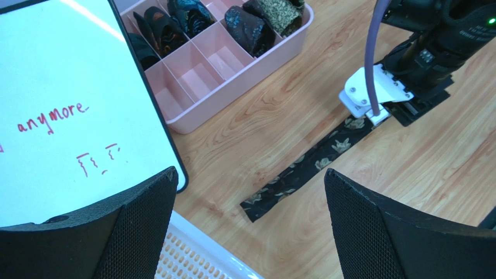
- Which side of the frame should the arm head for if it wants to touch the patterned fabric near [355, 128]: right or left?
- Right
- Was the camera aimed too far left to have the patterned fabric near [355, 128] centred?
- Yes
